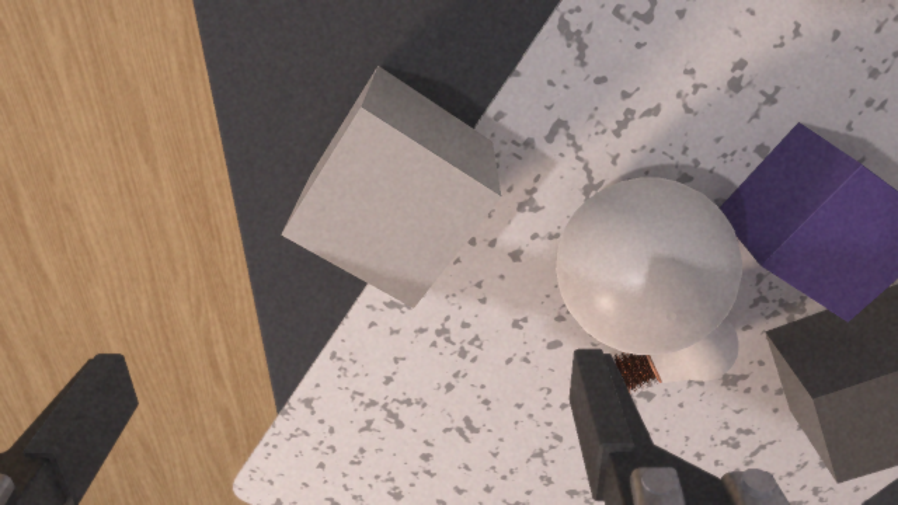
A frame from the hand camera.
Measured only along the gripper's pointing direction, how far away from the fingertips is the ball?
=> approximately 2 inches
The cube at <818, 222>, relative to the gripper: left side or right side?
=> right
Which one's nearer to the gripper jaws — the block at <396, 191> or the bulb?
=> the block
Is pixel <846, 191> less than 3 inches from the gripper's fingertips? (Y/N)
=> N
